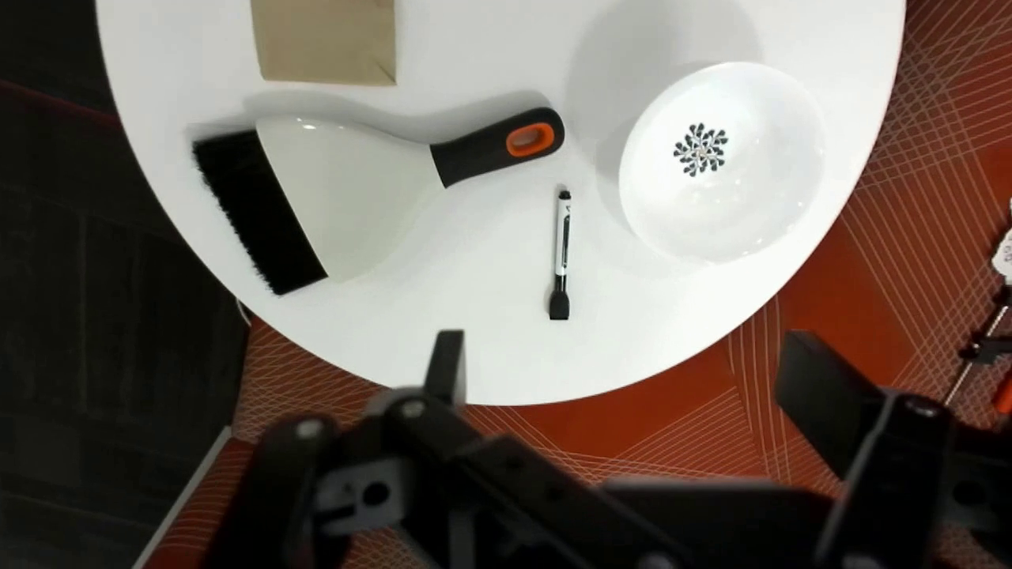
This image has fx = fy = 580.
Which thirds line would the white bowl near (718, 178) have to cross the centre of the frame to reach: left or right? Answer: left
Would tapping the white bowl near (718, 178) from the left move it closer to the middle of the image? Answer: no
